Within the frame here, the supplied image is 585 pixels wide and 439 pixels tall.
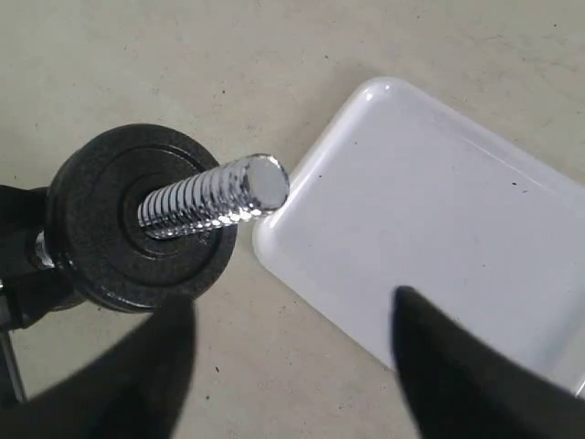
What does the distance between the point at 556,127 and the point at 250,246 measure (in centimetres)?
26.4

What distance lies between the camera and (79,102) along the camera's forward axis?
440mm

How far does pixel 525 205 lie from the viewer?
35.2 cm

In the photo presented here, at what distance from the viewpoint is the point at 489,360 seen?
82mm

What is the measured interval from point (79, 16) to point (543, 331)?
50.5 centimetres

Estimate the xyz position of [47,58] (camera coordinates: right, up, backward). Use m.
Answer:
(-0.243, 0.142, -0.456)

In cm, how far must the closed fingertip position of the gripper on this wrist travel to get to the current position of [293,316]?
25.5

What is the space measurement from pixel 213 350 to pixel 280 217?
12.3 cm

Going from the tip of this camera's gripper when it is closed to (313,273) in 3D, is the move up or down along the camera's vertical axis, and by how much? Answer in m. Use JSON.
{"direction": "down", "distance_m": 0.026}

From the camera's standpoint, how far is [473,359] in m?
0.082

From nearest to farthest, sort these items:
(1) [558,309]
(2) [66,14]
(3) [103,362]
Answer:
(3) [103,362] < (1) [558,309] < (2) [66,14]

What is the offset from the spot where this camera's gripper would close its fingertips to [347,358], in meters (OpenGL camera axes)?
(0.043, -0.090, -0.235)

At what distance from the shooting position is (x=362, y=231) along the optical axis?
0.370 meters

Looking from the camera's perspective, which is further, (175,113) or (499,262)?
(175,113)

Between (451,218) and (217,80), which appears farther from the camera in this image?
(217,80)

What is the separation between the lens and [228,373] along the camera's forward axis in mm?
368

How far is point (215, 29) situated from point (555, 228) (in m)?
0.339

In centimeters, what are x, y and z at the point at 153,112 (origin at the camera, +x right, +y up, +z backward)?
(-12.9, 8.3, -42.5)

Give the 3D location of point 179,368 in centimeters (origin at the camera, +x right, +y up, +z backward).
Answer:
(-2.6, -3.9, -10.6)

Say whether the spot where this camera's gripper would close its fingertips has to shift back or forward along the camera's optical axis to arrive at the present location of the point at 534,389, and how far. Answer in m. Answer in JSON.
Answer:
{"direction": "back", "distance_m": 0.047}

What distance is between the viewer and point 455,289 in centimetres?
35.0

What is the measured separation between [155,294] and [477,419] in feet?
0.436

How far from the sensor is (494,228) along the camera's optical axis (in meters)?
0.353

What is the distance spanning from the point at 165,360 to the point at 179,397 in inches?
0.63

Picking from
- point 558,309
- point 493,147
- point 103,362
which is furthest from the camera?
point 493,147

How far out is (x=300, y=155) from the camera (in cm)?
39.3
